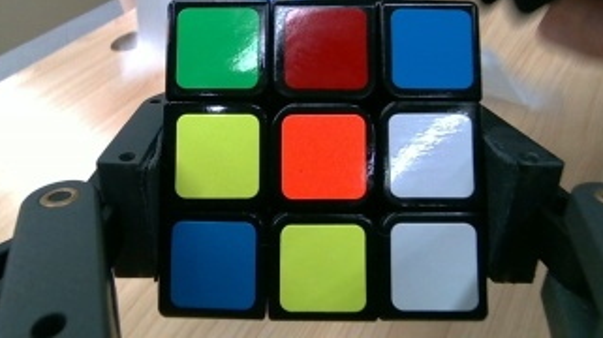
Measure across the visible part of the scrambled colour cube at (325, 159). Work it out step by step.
Physical size ≈ 5.9 cm
Edges: (161, 157), (479, 162)
Size in the image = √((479 − 161)² + (162 − 157)²) = 318 px
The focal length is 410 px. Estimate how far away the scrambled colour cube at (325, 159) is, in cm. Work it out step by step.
Distance = focal length × physical size / size in the image = 410 × 5.9 / 318 = 7.6 cm
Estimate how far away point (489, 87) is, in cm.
27.9
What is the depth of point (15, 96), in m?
0.41
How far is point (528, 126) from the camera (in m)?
0.24
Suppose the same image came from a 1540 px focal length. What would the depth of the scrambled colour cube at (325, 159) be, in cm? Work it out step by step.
Distance = focal length × physical size / size in the image = 1540 × 5.9 / 318 = 28.6 cm
